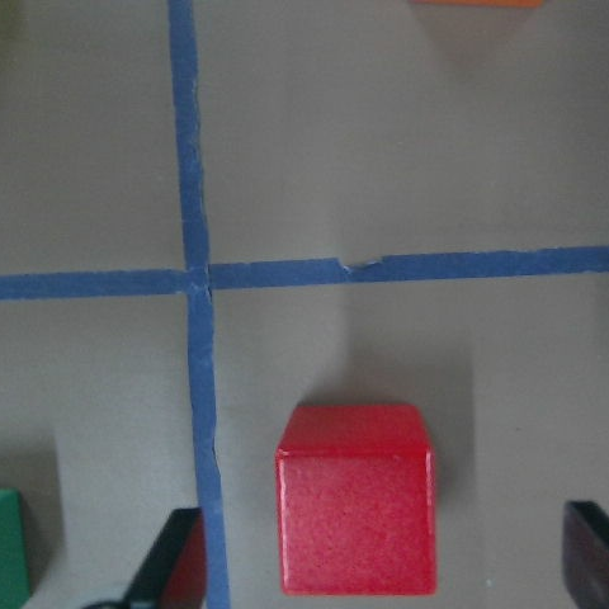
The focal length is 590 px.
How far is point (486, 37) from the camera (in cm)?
21.3
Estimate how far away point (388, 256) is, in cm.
22.3
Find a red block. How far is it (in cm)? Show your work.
Location: (354, 463)
Edge pixels: (279, 501), (435, 499)
Size in the image = √((435 − 279)² + (501 − 499)²) = 156 px
True size ≈ 4.9 cm
Distance = focal length × true size ÷ size in the image = 590 × 4.9 ÷ 156 = 18.5 cm
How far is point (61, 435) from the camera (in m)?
0.236
